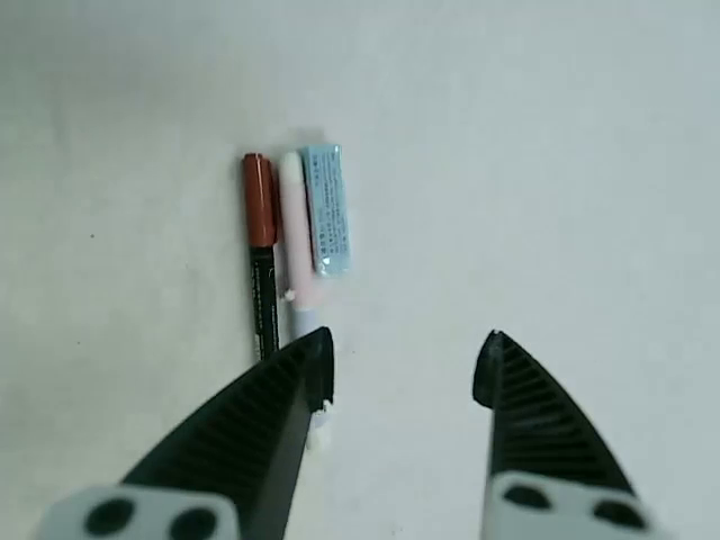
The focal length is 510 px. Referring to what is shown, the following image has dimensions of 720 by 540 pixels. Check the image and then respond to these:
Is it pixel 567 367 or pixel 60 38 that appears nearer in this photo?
pixel 60 38

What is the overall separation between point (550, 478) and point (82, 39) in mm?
232

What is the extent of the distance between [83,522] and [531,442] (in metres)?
0.072

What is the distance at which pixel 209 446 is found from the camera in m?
0.094

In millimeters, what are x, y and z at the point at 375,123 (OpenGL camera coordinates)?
(11, 68, -251)

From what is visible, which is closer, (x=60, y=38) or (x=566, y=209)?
(x=60, y=38)

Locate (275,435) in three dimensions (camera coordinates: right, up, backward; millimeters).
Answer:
(-15, -33, -97)

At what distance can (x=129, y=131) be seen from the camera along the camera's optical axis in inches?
8.70

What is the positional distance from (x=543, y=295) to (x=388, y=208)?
0.107m

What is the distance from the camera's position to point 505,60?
0.267m

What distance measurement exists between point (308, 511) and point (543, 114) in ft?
0.804

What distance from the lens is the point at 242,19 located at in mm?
228

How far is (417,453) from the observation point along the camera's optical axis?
0.282 meters

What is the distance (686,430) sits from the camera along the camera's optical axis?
34.1 centimetres

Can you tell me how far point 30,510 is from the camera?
0.229m

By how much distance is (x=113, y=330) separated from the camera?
0.751 feet

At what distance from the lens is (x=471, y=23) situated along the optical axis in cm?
25.9

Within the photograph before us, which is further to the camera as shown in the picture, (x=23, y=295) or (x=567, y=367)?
(x=567, y=367)

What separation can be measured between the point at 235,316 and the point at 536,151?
181mm

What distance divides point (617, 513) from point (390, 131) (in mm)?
206

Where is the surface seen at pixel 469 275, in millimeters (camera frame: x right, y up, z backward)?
(63, -7, -276)
